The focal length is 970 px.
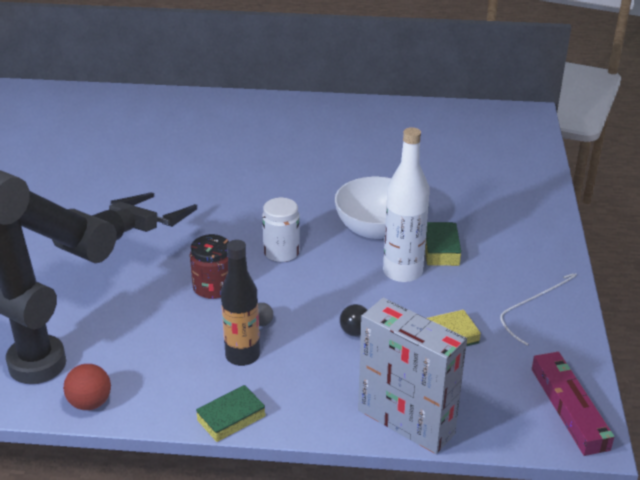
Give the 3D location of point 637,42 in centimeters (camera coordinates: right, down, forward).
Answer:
(135.7, -84.4, 414.5)

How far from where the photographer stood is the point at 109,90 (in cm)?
245.1

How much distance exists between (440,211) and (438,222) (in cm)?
9.9

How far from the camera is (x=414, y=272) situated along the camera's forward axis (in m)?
1.818

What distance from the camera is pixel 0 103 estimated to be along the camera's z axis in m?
2.393

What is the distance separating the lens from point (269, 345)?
5.510ft

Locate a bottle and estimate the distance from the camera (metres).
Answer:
(240, 309), 1.565 metres

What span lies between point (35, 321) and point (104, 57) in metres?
1.089

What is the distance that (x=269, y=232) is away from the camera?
6.012 ft

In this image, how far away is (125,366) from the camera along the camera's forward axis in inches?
64.40

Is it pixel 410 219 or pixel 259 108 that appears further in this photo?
pixel 259 108

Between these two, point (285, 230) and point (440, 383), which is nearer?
point (440, 383)

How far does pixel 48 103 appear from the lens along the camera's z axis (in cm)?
239.4

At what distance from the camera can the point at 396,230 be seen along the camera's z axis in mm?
1762

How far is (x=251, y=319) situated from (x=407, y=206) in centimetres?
35.6

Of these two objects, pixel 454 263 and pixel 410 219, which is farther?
pixel 454 263

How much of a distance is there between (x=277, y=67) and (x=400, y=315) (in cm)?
114.3

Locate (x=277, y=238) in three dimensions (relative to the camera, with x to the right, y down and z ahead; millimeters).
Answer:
(-80, -3, 1833)
